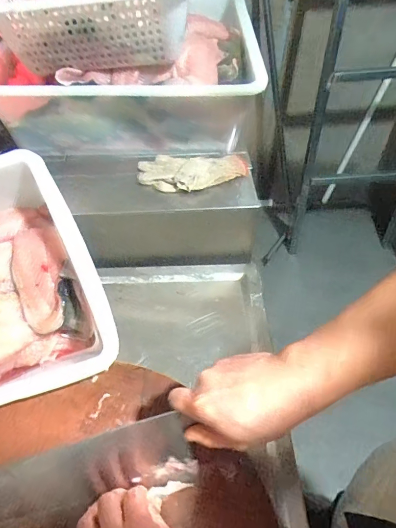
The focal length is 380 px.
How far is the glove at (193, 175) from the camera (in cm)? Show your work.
Opposite edges: (137, 175), (250, 172)
Actual span ≈ 20.1 cm
Span in the image = sqrt((250 - 137)^2 + (175 - 172)^2) = 113 px
Distance = focal length * actual span / span in the image = 380 * 20.1 / 113 = 67.6 cm
